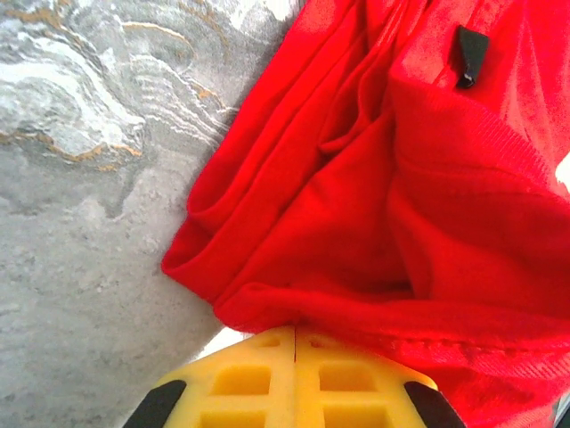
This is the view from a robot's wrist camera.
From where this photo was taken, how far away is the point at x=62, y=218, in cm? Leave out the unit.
7.3
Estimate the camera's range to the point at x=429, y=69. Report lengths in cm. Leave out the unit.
10.5
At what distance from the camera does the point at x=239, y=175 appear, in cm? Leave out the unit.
9.0
